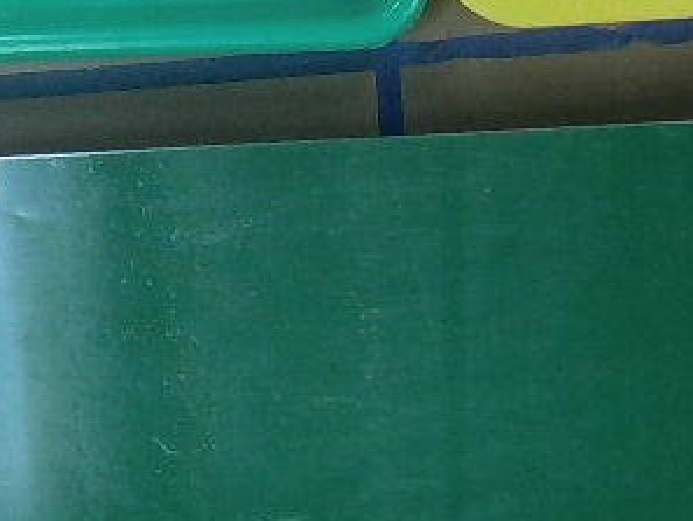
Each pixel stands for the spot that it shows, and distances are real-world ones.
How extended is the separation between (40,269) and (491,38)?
19.4cm

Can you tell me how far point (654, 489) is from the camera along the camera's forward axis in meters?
0.380

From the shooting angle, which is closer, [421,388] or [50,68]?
[421,388]

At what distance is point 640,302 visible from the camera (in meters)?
0.374

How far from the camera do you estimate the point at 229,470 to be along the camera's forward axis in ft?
1.268

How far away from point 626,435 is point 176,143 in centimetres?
21.2

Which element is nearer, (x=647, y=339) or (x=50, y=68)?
(x=647, y=339)

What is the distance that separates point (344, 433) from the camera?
383mm

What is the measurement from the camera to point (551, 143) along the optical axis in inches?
14.54

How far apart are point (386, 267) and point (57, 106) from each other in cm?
16.0

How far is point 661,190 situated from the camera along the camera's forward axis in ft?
1.211

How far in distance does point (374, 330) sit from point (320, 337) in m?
0.019

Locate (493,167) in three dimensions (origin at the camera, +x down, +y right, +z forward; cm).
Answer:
(-3.2, 5.1, 37.1)

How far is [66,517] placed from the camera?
1.284ft

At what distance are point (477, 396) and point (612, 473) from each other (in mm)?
57

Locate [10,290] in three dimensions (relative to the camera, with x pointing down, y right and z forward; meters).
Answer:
(0.011, -0.117, 0.384)

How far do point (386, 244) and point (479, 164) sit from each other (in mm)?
42

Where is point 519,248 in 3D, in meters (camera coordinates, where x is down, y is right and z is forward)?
(-0.004, 0.060, 0.374)

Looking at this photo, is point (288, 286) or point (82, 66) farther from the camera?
point (82, 66)

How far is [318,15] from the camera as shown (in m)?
0.421

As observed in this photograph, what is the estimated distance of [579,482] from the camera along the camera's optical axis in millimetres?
381
